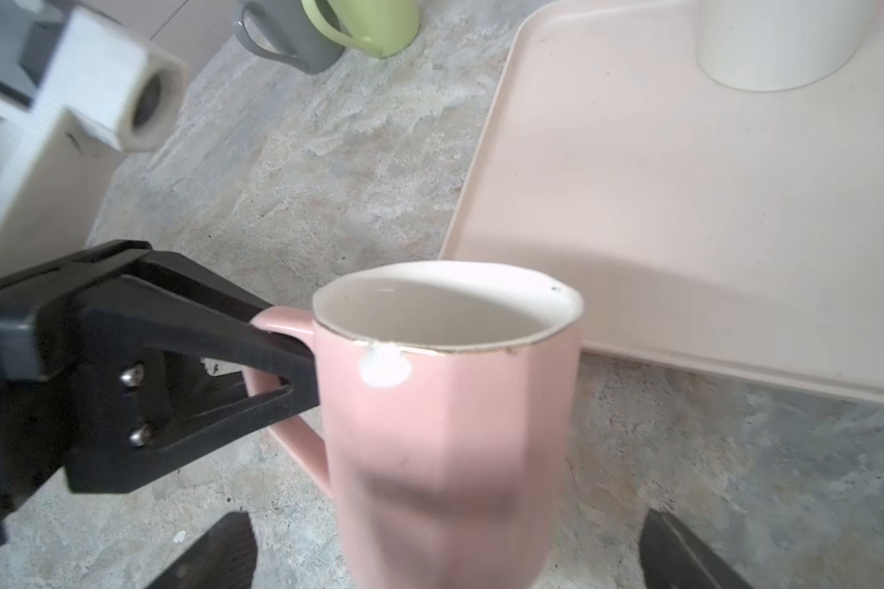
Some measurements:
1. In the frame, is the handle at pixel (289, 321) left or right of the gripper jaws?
left
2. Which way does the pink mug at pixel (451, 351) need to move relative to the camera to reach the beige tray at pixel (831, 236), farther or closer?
farther
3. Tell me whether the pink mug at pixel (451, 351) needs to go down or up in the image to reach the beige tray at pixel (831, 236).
up
